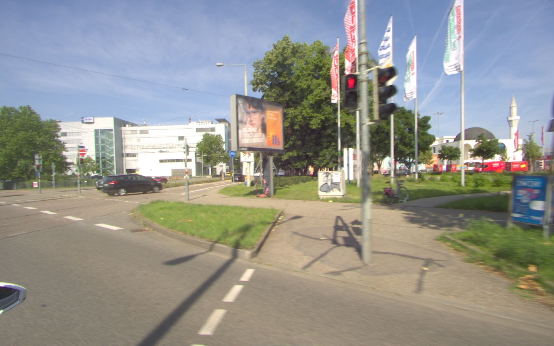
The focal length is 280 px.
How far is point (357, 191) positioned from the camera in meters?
15.7

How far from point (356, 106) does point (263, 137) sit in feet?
37.9

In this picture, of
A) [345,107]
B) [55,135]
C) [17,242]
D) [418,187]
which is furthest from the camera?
[55,135]

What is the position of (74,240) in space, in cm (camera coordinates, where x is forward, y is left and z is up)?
(694, 497, -146)

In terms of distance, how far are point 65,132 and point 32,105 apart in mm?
7528

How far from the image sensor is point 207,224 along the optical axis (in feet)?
23.8

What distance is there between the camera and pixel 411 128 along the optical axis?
33200 millimetres

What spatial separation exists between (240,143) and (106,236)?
852 cm

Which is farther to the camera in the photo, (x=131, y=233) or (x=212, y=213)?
(x=212, y=213)

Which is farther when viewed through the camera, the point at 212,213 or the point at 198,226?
the point at 212,213

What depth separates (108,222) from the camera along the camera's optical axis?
31.3 feet

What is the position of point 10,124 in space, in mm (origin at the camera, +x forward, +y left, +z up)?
(54122, 50920, 9923)

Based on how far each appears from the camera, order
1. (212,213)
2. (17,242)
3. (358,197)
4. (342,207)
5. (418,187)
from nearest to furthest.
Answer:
(17,242)
(212,213)
(342,207)
(358,197)
(418,187)

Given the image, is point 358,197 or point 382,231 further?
point 358,197

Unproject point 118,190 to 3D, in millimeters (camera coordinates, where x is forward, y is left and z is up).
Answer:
(21018, 11761, -889)

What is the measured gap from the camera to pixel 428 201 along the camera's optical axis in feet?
40.0

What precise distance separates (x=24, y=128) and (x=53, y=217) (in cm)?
5991

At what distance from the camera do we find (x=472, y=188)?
55.2ft

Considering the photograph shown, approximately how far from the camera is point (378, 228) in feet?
24.0

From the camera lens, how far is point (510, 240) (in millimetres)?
4293

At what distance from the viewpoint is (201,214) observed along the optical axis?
9141mm

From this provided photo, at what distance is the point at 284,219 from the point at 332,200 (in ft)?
15.6

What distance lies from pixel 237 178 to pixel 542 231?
45.0m
